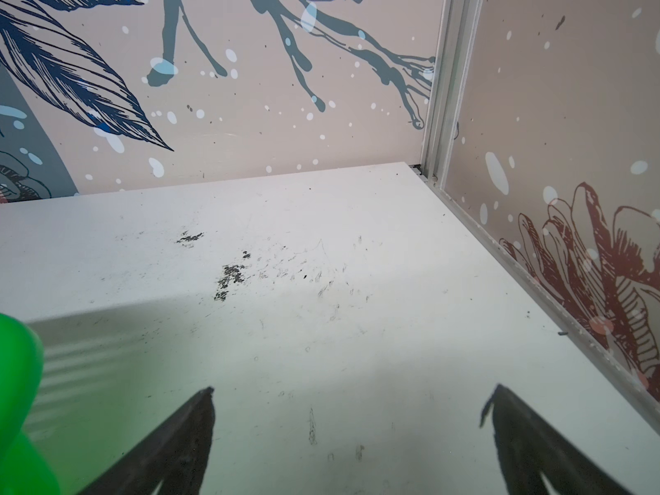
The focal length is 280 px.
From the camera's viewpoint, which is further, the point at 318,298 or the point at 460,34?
the point at 460,34

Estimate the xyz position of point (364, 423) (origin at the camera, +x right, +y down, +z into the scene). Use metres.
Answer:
(0.024, 0.109, 0.185)

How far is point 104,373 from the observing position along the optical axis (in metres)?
0.224

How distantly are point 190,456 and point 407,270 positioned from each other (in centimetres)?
23.9

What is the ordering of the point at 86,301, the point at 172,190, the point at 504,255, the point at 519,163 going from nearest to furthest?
the point at 86,301, the point at 519,163, the point at 504,255, the point at 172,190

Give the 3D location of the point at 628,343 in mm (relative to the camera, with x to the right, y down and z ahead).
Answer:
(275, 83, 232)

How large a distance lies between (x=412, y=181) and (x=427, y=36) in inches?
7.94

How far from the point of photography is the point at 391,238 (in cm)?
32.9

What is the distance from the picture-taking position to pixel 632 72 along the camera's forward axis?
0.635 feet

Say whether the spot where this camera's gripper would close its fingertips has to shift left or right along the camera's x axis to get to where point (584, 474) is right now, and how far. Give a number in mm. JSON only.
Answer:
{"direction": "right", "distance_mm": 48}

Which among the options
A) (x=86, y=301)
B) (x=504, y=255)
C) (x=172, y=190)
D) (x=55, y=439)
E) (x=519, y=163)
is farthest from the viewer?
(x=172, y=190)

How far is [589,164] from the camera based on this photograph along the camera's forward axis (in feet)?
0.779

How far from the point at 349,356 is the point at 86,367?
200mm

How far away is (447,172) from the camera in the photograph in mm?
487

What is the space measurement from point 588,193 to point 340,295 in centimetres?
25.5

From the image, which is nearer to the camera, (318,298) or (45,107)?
(318,298)

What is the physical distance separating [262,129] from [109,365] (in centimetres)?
34.3

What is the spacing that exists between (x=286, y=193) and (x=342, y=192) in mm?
84

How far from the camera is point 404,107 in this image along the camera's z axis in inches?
17.94

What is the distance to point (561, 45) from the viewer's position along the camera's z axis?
0.245 meters

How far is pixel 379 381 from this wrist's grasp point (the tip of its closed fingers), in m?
0.122

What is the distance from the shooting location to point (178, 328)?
9.88 inches

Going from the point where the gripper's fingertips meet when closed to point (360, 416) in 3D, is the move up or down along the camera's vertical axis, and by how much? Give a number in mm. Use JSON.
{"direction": "down", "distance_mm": 58}

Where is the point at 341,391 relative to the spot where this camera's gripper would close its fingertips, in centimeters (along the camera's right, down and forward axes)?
(0.1, 4.8, 10.6)

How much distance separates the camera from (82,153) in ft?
1.391

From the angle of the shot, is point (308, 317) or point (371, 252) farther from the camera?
point (371, 252)

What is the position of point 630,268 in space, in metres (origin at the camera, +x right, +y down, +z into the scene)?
(0.262, 0.017, 0.219)
